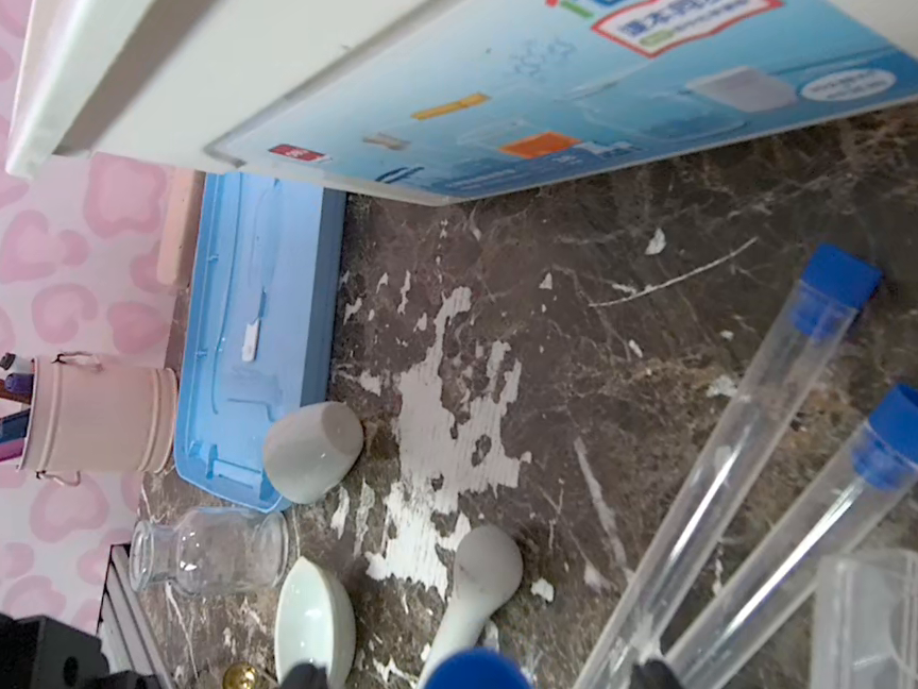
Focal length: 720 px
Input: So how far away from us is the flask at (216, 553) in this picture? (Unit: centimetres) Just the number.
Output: 46
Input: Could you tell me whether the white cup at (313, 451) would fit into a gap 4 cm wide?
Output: no
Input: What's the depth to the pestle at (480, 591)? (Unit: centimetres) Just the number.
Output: 25
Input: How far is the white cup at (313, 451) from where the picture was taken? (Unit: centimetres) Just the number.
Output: 35
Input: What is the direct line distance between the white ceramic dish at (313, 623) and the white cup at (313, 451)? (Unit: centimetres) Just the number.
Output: 8
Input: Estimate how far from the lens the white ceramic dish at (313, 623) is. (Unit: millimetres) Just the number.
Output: 352
